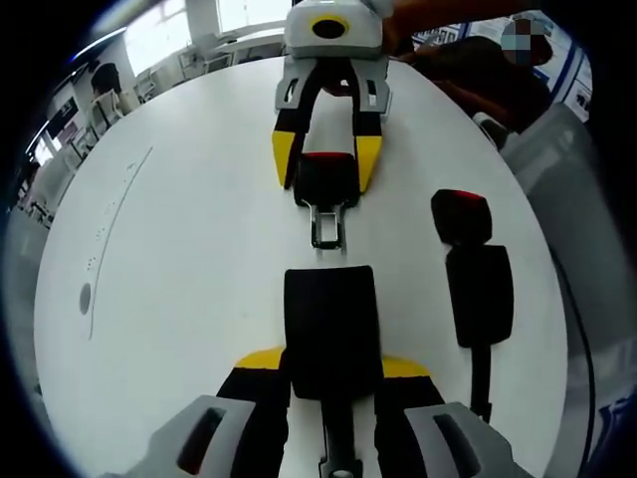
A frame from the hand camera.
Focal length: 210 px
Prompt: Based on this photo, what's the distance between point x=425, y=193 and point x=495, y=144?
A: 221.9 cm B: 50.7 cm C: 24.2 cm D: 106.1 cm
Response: C

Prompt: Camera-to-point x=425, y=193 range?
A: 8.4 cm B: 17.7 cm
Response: B

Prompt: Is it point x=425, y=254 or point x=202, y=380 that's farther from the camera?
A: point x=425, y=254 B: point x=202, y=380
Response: A

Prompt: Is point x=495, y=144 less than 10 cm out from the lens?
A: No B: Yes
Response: A

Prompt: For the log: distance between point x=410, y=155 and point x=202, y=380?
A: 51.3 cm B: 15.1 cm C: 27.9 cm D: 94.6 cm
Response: C

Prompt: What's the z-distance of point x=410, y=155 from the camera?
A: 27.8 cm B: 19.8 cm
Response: B

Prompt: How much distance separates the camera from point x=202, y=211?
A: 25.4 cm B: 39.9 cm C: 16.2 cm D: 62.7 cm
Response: C

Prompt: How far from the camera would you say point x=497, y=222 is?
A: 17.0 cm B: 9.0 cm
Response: A

